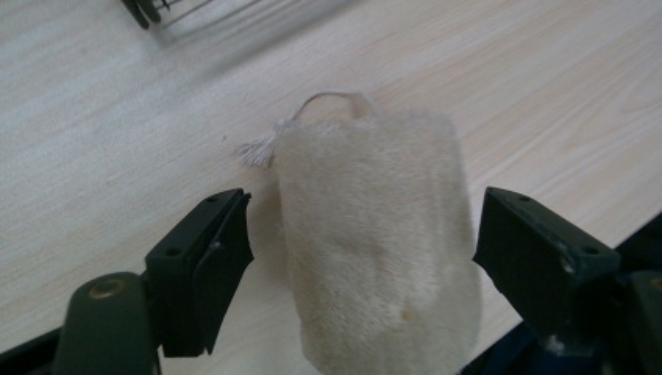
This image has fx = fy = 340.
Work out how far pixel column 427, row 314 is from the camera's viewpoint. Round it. Looks like 8 cm.
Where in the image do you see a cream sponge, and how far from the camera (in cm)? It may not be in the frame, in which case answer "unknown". column 378, row 241, 8 cm
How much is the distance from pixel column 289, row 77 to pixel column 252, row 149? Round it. Best guess: 3 cm.
